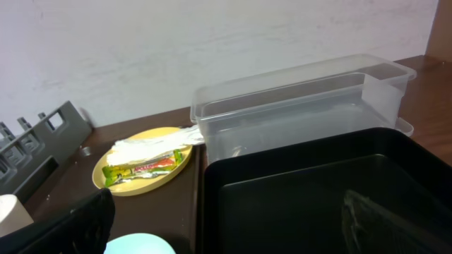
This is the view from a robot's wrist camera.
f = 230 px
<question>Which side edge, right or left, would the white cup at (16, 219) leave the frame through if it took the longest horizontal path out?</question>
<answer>Right.</answer>
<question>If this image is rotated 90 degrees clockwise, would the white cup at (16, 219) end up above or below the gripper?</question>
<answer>Above.</answer>
